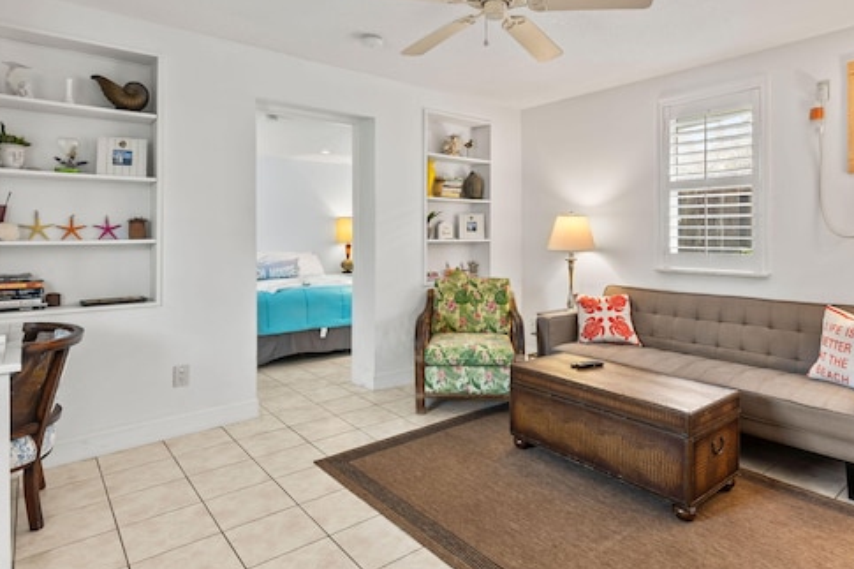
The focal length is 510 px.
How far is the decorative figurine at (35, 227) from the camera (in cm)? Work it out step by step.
Endpoints: (21, 226), (54, 226)
Actual size: about 17.9 cm
Apparent size = 54 - 21 = 33 px
Distance from the camera = focal length * actual size / apparent size = 510 * 17.9 / 33 = 276.6 cm
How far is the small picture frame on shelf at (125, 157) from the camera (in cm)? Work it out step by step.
Endpoints: (96, 157), (148, 157)
Actual size: about 31.0 cm
Apparent size = 148 - 96 = 52 px
Distance from the camera = focal length * actual size / apparent size = 510 * 31.0 / 52 = 304.0 cm
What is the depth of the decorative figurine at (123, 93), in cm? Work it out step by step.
Endpoints: (91, 79), (148, 89)
Actual size: about 33.8 cm
Apparent size = sqrt((148 - 91)^2 + (89 - 79)^2) = 58 px
Distance from the camera = focal length * actual size / apparent size = 510 * 33.8 / 58 = 297.2 cm
